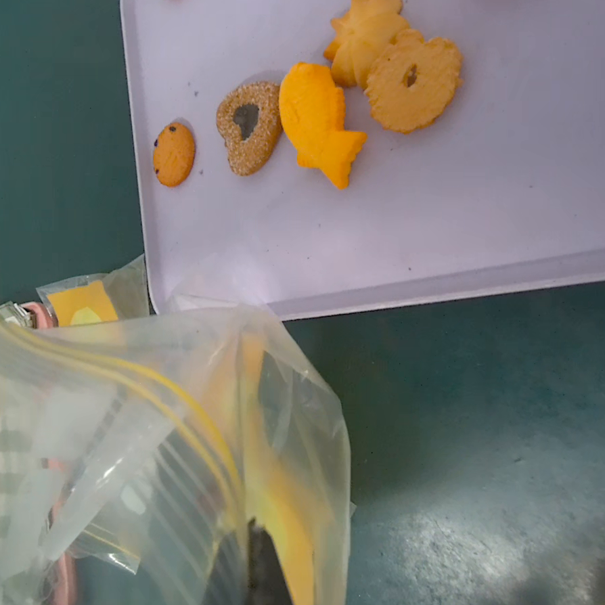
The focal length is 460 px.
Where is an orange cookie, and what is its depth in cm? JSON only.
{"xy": [412, 82], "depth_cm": 21.2}
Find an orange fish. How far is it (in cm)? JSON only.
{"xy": [313, 104], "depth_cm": 23.2}
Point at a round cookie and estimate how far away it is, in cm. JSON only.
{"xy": [250, 107], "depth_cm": 27.5}
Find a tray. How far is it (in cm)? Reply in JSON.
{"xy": [570, 178], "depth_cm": 17.5}
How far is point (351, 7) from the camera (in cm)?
22.5
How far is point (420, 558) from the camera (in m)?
0.22
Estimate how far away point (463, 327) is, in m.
0.20
